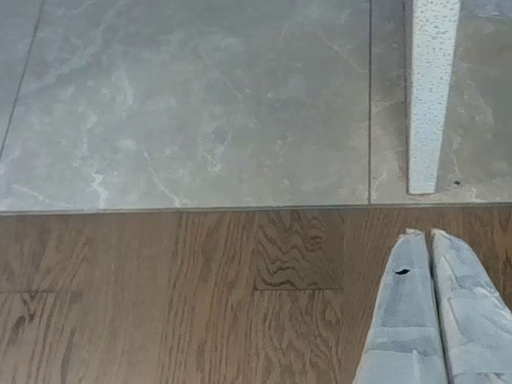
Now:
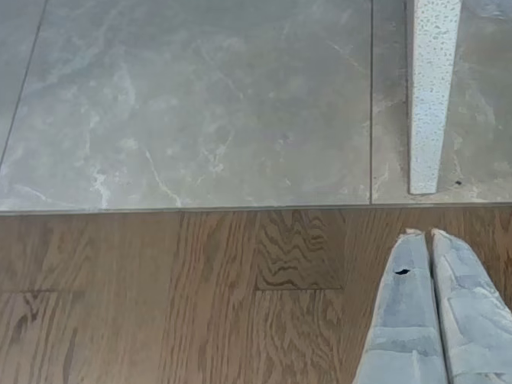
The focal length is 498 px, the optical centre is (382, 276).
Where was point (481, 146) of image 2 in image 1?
[480, 147]
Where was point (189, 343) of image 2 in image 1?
[188, 344]
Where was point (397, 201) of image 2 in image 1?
[396, 202]
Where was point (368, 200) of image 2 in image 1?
[367, 200]
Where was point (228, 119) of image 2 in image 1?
[226, 119]
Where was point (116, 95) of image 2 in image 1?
[114, 94]
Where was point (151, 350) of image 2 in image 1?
[149, 351]
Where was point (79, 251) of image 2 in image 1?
[76, 251]
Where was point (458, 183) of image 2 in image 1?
[457, 183]
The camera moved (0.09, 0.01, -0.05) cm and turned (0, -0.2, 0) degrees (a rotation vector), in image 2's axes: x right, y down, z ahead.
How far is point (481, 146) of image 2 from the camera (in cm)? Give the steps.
In image 1: (480, 147)
Lens distortion: small
Without the rotation = (480, 147) rotated by (0, 0.2, 0) degrees = (482, 147)
Shift in x = 482 − 481 = 1 px, too small to triangulate
Depth ≈ 80.5 cm
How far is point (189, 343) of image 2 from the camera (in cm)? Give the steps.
In image 1: (188, 344)
Lens distortion: small
Without the rotation = (188, 344) rotated by (0, 0.2, 0) degrees = (190, 344)
Shift in x = 190 − 189 = 1 px, too small to triangulate
Depth ≈ 71.5 cm
